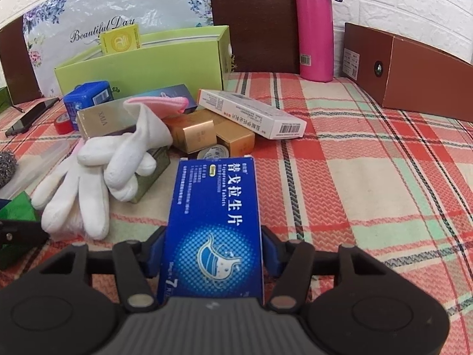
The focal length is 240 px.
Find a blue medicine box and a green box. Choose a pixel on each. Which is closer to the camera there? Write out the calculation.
Blue medicine box: pixel (211, 255), depth ≈ 11.5 cm
Green box: pixel (193, 57), depth ≈ 29.3 cm
Comparison: 11.5 < 29.3
Closer: blue medicine box
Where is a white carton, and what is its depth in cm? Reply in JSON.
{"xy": [270, 122], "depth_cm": 21.8}
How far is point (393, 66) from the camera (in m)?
0.246
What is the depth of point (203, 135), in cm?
22.4
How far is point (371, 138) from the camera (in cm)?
24.3
